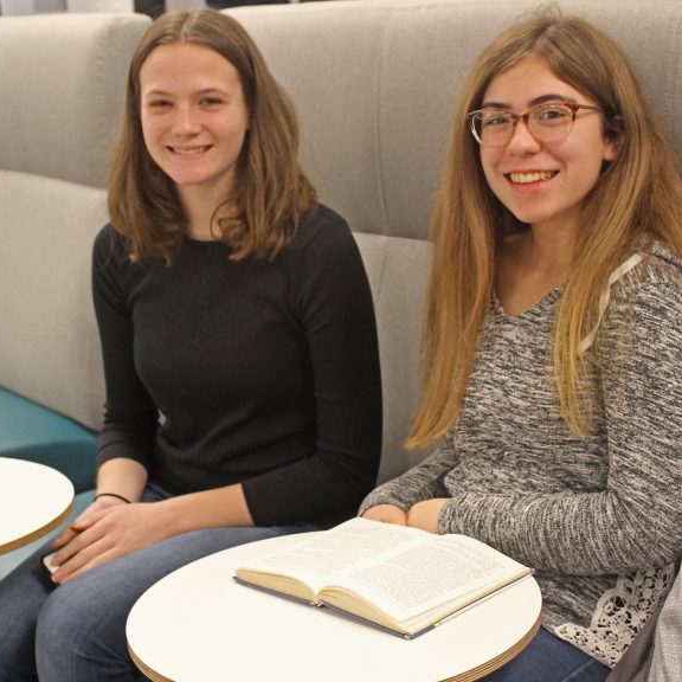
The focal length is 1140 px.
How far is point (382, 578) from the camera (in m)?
1.386
